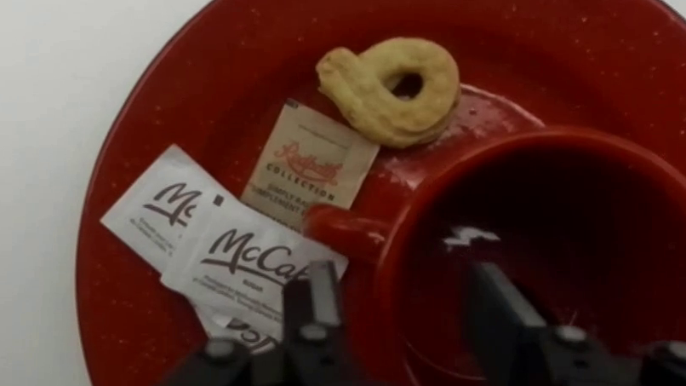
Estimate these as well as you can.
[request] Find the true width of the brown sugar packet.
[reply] I'd estimate 4.1cm.
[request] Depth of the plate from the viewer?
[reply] I'd say 24.6cm.
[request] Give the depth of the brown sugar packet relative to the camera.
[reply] About 24.6cm.
